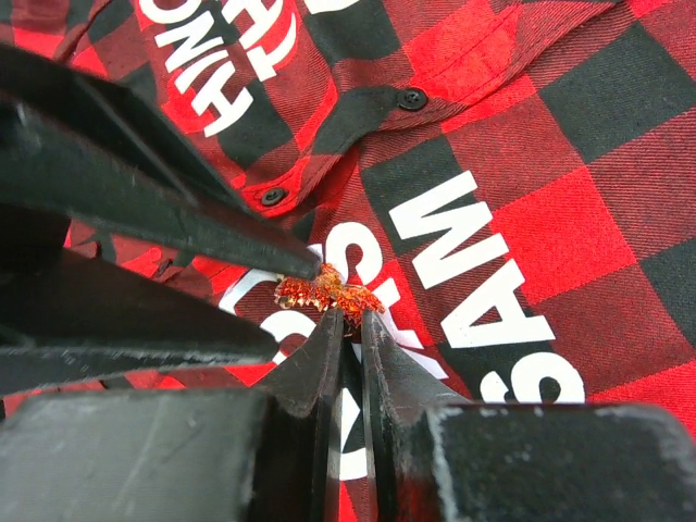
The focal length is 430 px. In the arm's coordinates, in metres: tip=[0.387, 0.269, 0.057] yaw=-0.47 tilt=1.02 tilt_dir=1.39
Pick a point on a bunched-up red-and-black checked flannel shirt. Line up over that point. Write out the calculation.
Bunched-up red-and-black checked flannel shirt: at (508, 200)
Going straight down, the gripper lands at: (392, 315)
Error right in the image ~ 0.049 m
Error up in the image ~ 0.044 m
Image right, in the arm's axes = (cos(yaw), sin(yaw)) = (cos(-0.47), sin(-0.47)) = (0.892, -0.453)
Image up, in the arm's axes = (-sin(yaw), cos(yaw)) = (0.453, 0.892)
Move = error right * image right + error up * image up = 0.049 * (0.892, -0.453) + 0.044 * (0.453, 0.892) = (0.064, 0.017) m
New position = tip + move = (0.387, 0.269) + (0.064, 0.017) = (0.451, 0.286) m
Distance to move = sqrt(0.064**2 + 0.017**2) = 0.066 m
Already lined up (within 0.02 m)? 0.066 >= 0.02, so no
